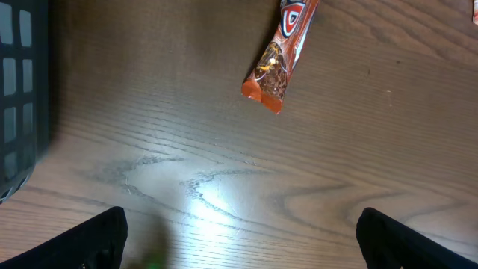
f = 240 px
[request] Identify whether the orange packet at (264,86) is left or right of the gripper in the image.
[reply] right
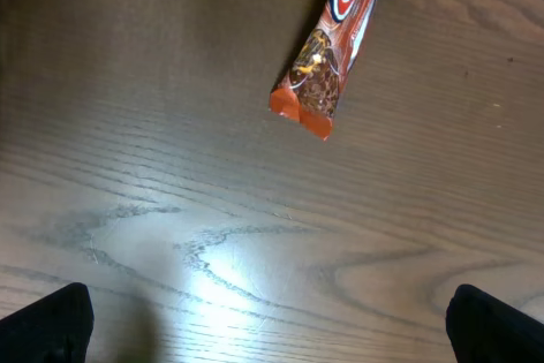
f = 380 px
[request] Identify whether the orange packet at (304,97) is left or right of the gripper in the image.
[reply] right
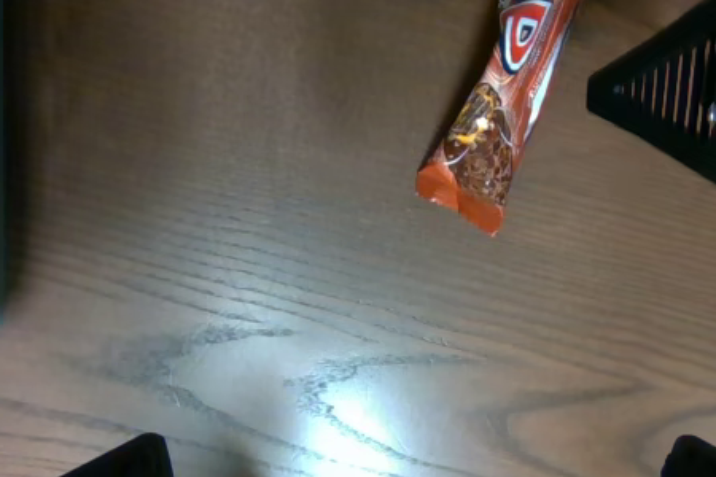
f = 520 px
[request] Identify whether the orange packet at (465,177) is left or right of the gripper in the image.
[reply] right
